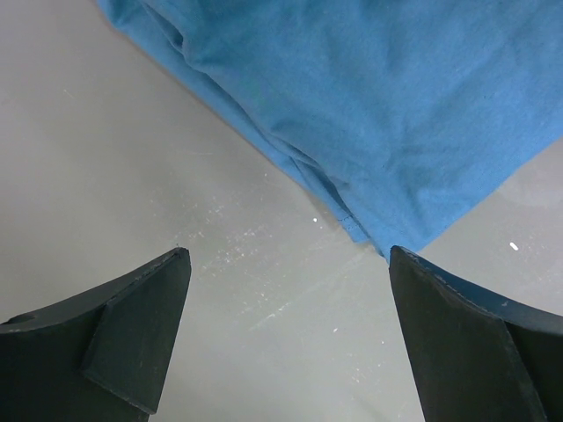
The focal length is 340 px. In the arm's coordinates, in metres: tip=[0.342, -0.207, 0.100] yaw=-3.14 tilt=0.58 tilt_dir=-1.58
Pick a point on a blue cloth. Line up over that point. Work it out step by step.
Blue cloth: at (399, 107)
Going straight down, the gripper lands at: (288, 204)
Error right in the image ≈ 0.059 m
Error up in the image ≈ 0.061 m
Image right, in the arm's axes = (cos(yaw), sin(yaw)) = (cos(-3.14), sin(-3.14)) = (-1.000, -0.002)
Image up, in the arm's axes = (-sin(yaw), cos(yaw)) = (0.002, -1.000)
Move = error right × image right + error up × image up = 0.059 × (-1.000, -0.002) + 0.061 × (0.002, -1.000) = (-0.059, -0.061) m
Target = tip + move = (0.342, -0.207) + (-0.059, -0.061) = (0.283, -0.268) m
Length of the move = √((-0.059)² + (-0.061)²) = 0.085 m
Lined up before moving (within 0.02 m)? 0.085 ≥ 0.02, so no
